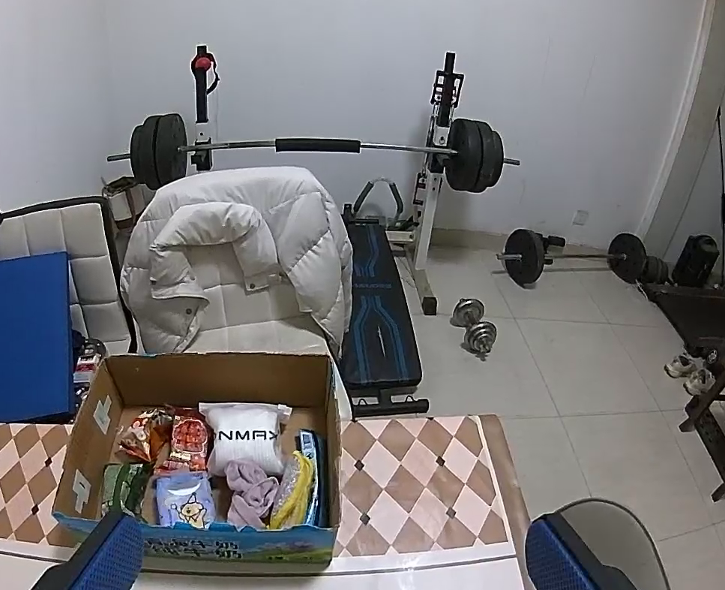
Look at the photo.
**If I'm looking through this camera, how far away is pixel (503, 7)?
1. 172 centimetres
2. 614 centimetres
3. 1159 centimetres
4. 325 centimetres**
1

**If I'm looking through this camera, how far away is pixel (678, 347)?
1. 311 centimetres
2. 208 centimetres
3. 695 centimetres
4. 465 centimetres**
2

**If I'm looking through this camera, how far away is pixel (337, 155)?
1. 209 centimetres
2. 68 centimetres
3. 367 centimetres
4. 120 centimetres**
1

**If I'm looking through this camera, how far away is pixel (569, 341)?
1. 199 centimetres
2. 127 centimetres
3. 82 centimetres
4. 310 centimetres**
1

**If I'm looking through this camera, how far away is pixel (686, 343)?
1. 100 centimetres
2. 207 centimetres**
2

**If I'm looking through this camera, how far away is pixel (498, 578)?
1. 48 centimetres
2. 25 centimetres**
1

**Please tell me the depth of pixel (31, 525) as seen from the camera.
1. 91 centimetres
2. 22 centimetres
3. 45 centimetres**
3

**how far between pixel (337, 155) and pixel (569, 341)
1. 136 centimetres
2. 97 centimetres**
1

